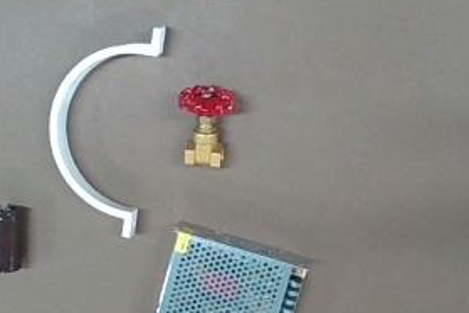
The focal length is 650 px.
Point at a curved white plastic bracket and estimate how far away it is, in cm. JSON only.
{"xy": [61, 108], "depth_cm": 60.7}
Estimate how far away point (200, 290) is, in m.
0.613
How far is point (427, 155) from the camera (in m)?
0.611
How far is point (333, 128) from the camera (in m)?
0.612
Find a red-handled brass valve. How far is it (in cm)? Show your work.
Pixel: (210, 101)
Endpoints: (207, 86), (207, 165)
Size in pixels = 165 - 86 = 79 px
Real size: about 7.3 cm
Depth = focal length * real size / size in pixels = 650 * 7.3 / 79 = 60.1 cm
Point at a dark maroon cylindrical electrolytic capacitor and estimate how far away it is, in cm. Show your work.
Pixel: (9, 222)
Endpoints: (7, 206), (7, 271)
Size in pixels = 271 - 206 = 65 px
Real size: about 6.4 cm
Depth = focal length * real size / size in pixels = 650 * 6.4 / 65 = 64.0 cm
